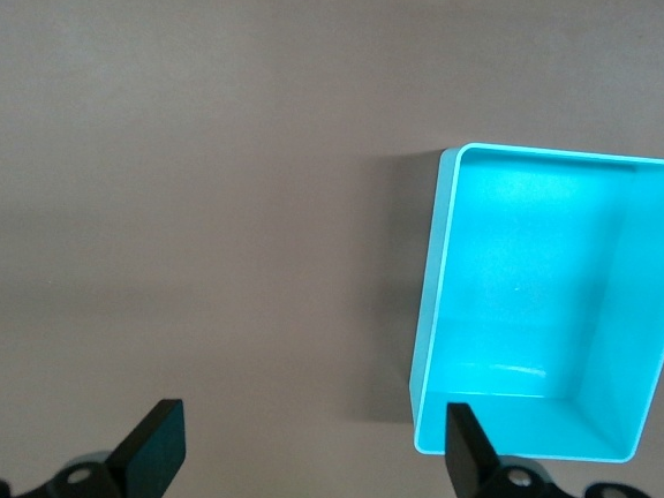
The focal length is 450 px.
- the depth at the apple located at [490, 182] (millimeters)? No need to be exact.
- Apple not found
- If I'm looking through this camera, how far away is the bin located at [436, 273] (millimeters)? No need to be exact.
- 438mm
